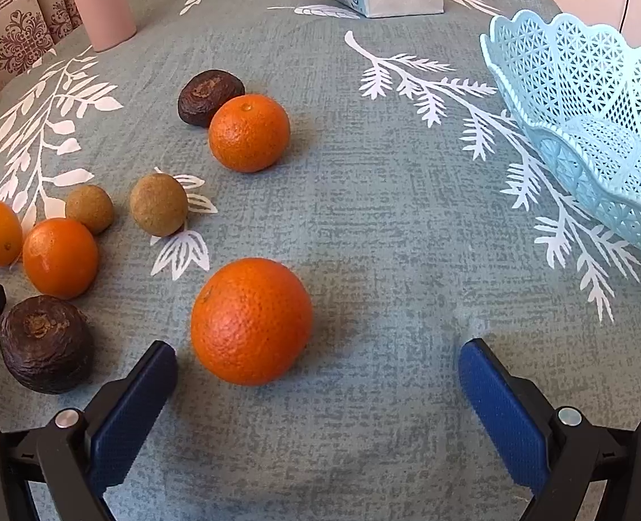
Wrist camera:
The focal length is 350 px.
please estimate depth for point (376,67)
Give it in m. Roughly is fine.
Answer: 0.21 meters
distance point (386,385) and the counter at (374,193)
Give it in m. Roughly is fine.
Answer: 0.08 meters
How far does the camera sit from the counter at (374,193) in m? Roughly is fine.
Answer: 0.15 meters
What distance separates the mandarin at (251,321) from the camera in m? Roughly is fine.
Answer: 0.09 meters
how far is it point (589,234) to the mandarin at (251,321)
Give it in m. Roughly is fine.
Answer: 0.16 meters
Give the depth of point (306,197) relative to the camera. Give it in m. Roughly is fine.
Answer: 0.15 meters
